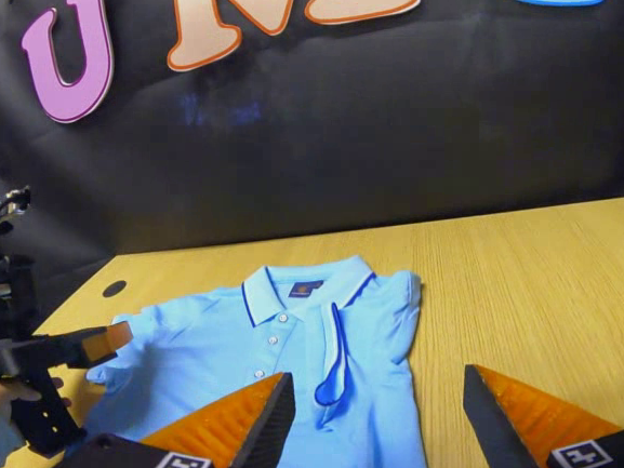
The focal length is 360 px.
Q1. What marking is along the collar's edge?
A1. A thin dark blue stripe runs near the edge of the collar.

Q2. The collar near [352, 283]: more than 21 cm from the lens or not?
A2. yes

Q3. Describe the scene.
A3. A light blue polo shirt lies on a light wooden table, with gripper fingers with orange pads in the foreground. Another dark gripper or robot arm is at the left, by the shirt's sleeve. Behind the table is a black backdrop with large colorful letters.

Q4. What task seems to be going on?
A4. Folding a shirt

